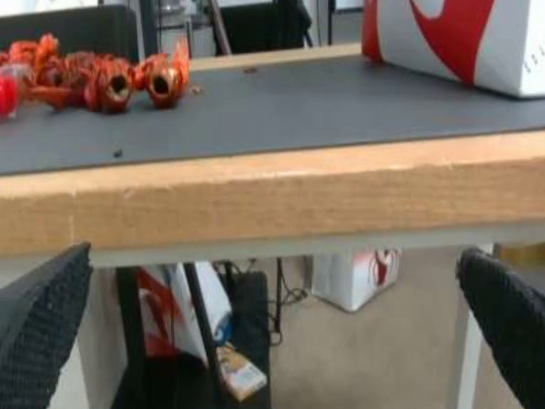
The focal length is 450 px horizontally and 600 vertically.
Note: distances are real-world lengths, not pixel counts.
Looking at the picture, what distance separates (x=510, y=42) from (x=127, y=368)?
1196mm

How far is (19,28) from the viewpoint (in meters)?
0.70

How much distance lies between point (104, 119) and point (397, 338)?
1.34 m

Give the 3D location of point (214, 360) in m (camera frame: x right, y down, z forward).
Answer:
(-0.154, 0.312, 1.159)

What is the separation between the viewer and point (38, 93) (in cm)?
35.3

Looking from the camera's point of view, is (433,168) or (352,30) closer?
(433,168)

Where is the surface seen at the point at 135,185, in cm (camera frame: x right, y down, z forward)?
(-6.0, -0.6, 19.2)

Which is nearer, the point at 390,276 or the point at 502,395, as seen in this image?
the point at 502,395

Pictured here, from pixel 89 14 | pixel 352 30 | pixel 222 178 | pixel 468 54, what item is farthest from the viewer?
pixel 352 30

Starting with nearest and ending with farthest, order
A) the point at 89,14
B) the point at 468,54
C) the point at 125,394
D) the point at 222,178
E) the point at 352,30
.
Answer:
the point at 222,178, the point at 468,54, the point at 89,14, the point at 125,394, the point at 352,30

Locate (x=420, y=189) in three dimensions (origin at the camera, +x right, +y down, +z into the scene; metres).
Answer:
(0.062, -0.004, 0.195)

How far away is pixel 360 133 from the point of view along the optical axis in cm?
23.7

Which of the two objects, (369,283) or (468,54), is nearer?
(468,54)

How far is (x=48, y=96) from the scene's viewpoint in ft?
1.18

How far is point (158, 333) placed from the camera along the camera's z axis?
1.25 metres

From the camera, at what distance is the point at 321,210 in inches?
7.71

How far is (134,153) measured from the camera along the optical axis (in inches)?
9.07

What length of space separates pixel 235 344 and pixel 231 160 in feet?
3.82

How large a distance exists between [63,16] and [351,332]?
3.814 feet

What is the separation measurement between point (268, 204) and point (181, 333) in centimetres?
111.2

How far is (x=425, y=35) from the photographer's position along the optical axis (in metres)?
0.37

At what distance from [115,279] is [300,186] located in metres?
1.11

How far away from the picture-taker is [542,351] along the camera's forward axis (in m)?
0.09
